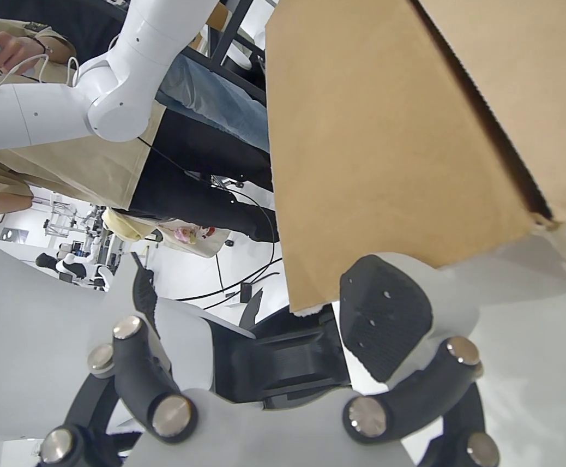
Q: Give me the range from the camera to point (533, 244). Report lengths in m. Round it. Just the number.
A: 0.18
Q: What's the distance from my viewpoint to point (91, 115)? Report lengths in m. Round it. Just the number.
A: 0.39
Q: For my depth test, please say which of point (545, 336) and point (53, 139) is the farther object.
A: point (53, 139)
